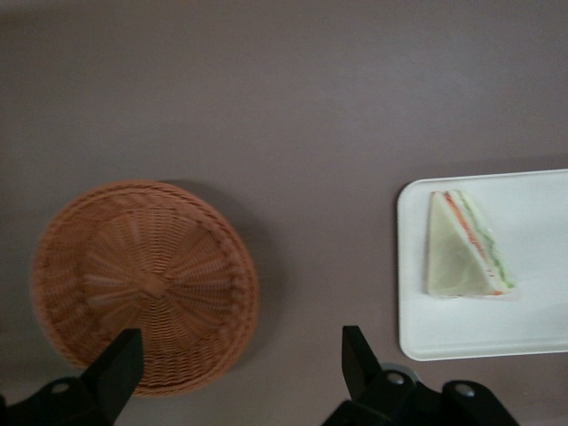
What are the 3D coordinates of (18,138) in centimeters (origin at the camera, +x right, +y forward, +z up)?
(-36.0, 46.0, 10.7)

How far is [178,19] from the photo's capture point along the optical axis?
43.1cm

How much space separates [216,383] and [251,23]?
510mm

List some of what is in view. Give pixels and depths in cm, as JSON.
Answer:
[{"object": "tray", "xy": [496, 332], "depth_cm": 49.8}, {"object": "sandwich", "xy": [462, 247], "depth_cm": 47.4}]

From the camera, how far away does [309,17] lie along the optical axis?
0.429 m

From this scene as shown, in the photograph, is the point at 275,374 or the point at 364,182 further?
the point at 275,374

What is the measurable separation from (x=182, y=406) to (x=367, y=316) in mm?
318

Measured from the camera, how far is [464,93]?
0.442m

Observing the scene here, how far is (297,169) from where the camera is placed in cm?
46.2

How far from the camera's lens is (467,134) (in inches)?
17.73

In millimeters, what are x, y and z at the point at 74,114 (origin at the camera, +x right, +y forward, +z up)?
(-281, 453, 136)

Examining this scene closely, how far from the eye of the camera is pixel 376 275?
0.487 metres

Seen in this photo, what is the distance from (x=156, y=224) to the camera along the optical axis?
46.3 centimetres

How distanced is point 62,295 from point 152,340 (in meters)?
0.135

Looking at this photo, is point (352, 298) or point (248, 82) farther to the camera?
point (352, 298)

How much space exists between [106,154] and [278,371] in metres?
0.395

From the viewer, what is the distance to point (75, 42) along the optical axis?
17.22 inches
